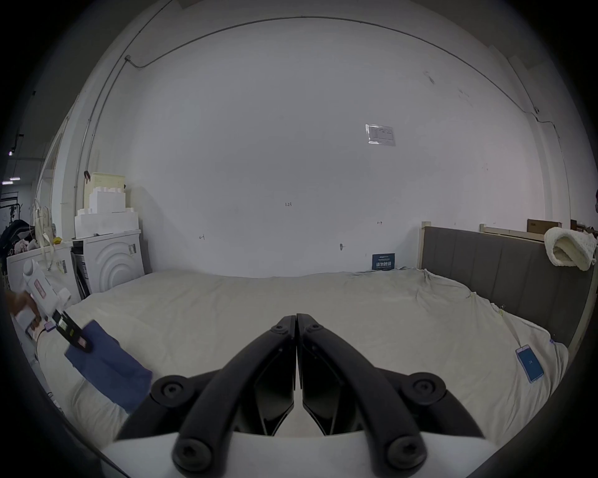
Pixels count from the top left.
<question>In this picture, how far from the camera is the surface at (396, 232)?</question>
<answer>~1.119 m</answer>
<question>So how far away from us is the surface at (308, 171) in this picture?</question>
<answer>~1.090 m</answer>
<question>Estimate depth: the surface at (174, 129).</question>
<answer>~1.062 m</answer>
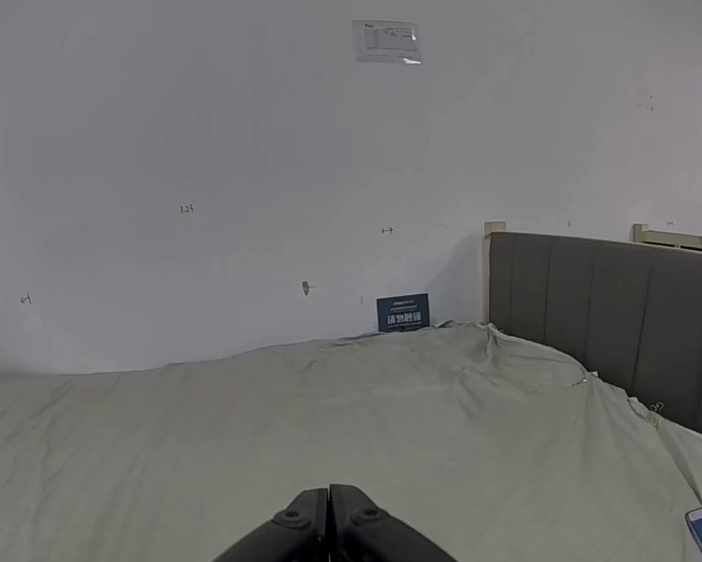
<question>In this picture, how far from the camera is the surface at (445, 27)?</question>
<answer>~1.155 m</answer>
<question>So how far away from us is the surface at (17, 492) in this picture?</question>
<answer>~0.415 m</answer>
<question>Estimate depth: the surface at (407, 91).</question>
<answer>~1.166 m</answer>
